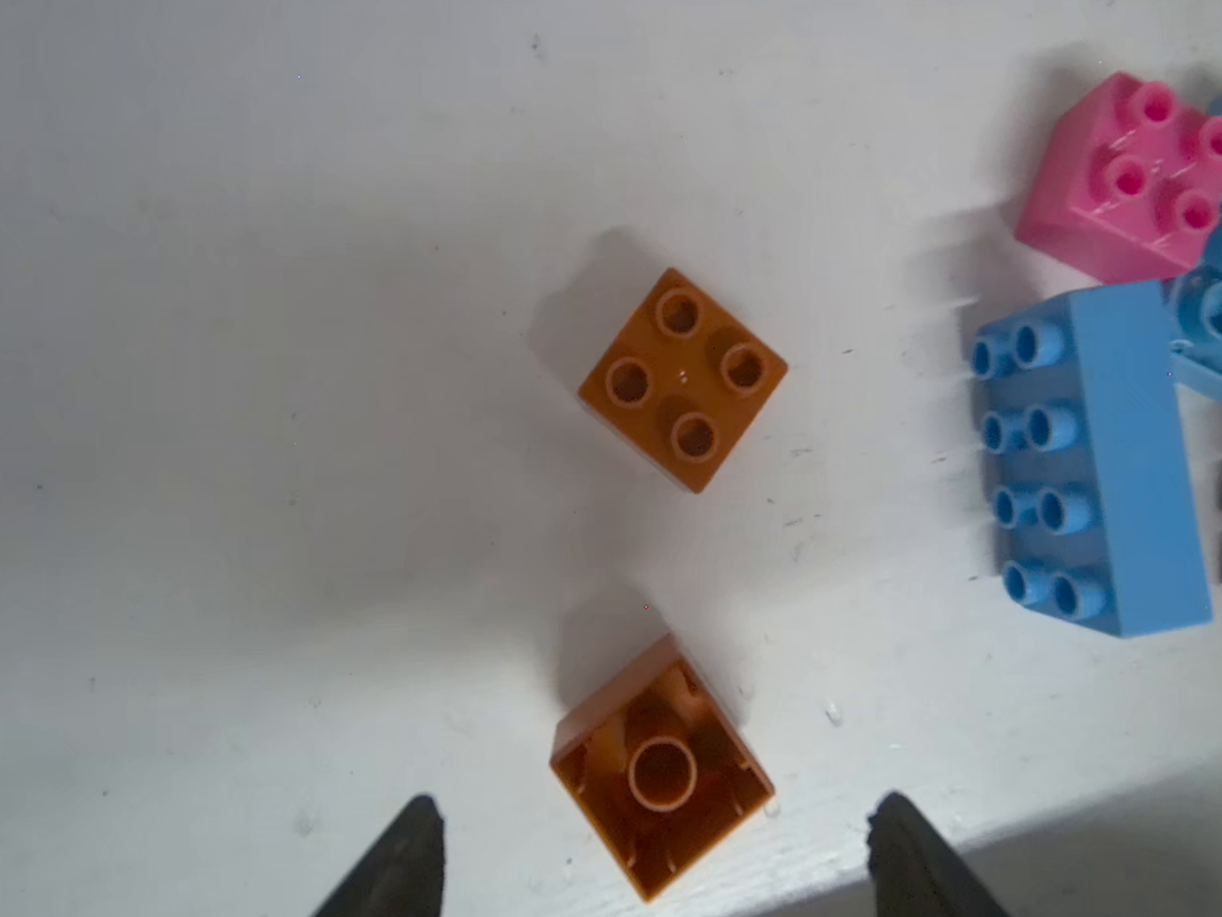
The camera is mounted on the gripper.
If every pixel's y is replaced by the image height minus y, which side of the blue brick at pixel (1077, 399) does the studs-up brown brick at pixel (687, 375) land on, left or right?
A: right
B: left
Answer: B
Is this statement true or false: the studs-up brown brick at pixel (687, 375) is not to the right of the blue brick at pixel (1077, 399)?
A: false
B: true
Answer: B
